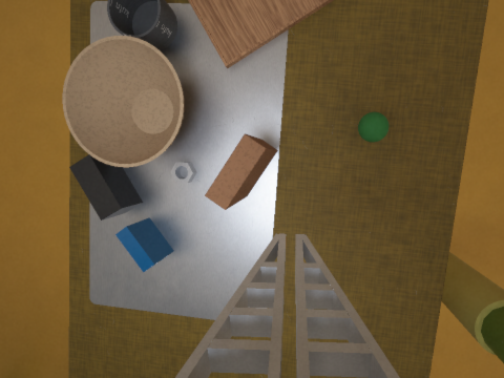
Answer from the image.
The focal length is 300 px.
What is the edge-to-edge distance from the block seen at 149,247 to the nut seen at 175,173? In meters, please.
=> approx. 0.083 m
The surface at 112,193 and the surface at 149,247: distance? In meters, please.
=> approx. 0.096 m
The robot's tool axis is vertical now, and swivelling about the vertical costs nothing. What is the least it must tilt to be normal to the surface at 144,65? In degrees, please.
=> approx. 57 deg
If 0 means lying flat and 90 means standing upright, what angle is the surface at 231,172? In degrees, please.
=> approx. 0 deg
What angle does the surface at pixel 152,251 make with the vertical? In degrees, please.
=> approx. 1 deg
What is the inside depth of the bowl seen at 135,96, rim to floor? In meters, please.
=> approx. 0.078 m
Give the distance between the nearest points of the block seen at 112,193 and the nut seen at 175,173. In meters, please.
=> approx. 0.075 m
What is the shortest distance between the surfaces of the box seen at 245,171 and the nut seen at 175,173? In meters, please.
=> approx. 0.061 m
